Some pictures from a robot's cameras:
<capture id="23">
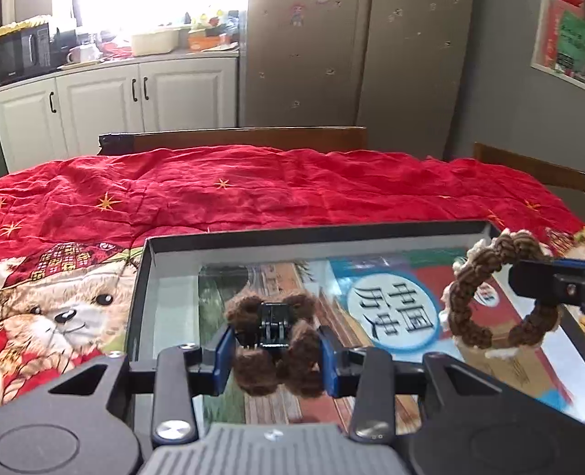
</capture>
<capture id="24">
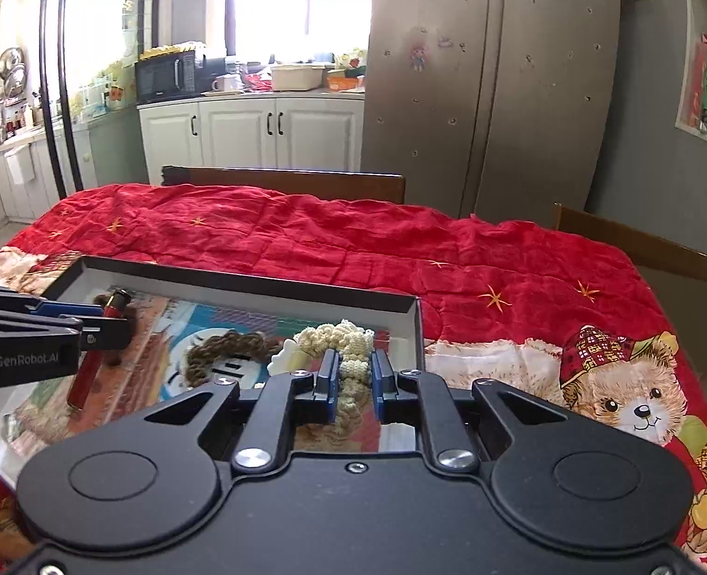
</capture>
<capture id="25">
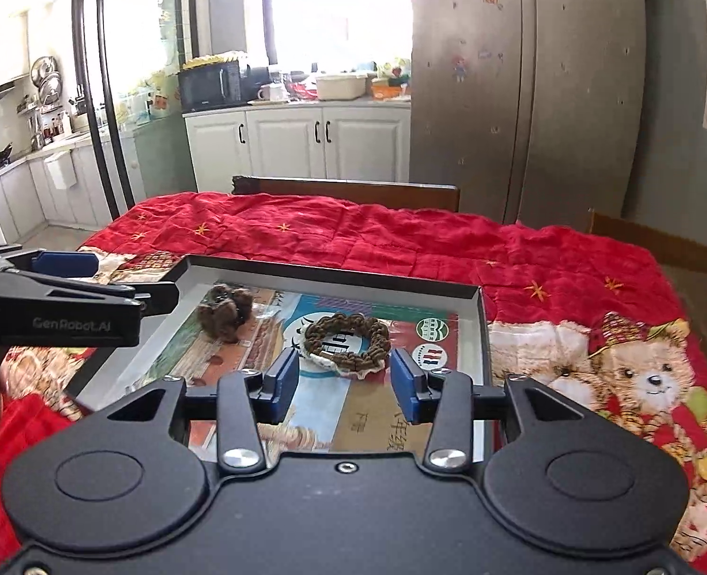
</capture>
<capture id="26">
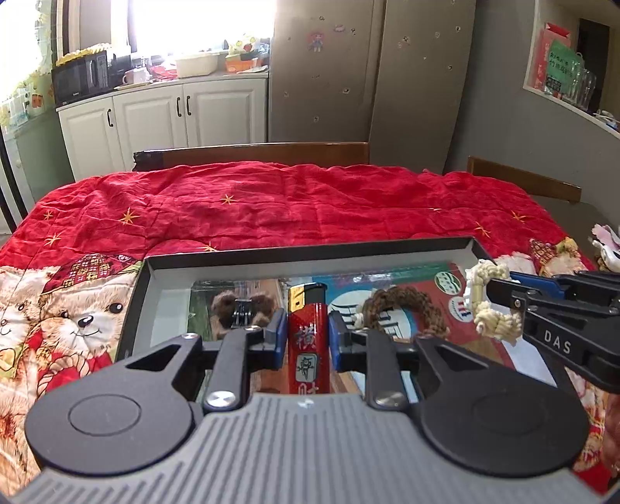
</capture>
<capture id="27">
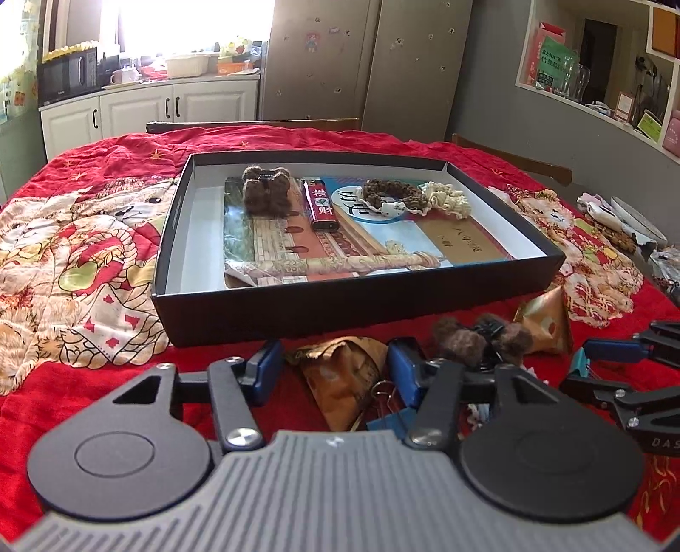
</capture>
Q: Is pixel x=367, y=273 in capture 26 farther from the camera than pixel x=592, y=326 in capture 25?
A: No
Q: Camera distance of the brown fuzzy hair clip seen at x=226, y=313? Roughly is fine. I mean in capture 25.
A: About 12 inches
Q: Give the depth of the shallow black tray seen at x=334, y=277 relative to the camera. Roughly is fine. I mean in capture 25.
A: About 14 inches
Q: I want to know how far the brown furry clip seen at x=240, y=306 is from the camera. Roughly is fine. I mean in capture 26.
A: About 8 inches
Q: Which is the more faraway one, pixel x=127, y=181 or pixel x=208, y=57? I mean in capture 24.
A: Pixel x=127, y=181
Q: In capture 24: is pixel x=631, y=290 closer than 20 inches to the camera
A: Yes
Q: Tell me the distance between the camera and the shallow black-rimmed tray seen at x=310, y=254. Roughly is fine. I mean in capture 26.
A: About 10 inches
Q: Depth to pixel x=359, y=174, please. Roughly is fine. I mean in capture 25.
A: About 68 inches
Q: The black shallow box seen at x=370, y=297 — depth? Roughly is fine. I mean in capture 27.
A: About 7 inches
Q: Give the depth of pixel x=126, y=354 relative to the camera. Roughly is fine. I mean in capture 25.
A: About 11 inches
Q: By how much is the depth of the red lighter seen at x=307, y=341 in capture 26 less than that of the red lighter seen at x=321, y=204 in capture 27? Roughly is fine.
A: 6 inches
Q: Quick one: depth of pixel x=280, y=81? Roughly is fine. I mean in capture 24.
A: About 58 inches
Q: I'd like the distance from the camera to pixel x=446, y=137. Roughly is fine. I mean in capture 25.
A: About 46 inches
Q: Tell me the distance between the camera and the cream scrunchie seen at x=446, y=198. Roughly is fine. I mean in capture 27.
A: About 12 inches
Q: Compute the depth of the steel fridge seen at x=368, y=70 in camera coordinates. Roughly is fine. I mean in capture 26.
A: About 41 inches
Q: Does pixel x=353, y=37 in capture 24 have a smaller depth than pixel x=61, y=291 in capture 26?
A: No
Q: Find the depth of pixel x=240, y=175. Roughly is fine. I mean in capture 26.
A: About 16 inches
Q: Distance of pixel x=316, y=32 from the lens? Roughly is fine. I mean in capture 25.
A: About 69 inches
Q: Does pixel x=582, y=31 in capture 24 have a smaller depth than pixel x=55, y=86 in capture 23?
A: Yes
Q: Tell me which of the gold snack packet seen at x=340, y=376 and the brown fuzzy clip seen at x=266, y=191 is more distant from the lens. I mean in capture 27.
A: The brown fuzzy clip
